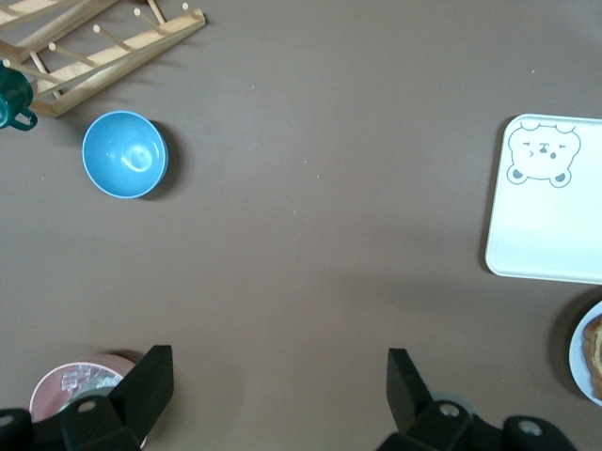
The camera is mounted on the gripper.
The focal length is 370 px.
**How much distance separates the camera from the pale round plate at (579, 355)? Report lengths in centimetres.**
60.8 centimetres

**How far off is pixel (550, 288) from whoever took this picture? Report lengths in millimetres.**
625 millimetres

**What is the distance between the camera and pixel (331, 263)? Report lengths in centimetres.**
63.5 centimetres

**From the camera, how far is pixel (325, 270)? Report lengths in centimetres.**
63.7 centimetres

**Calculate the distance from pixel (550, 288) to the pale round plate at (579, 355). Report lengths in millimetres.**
117 millimetres

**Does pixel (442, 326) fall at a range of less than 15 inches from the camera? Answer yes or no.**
no

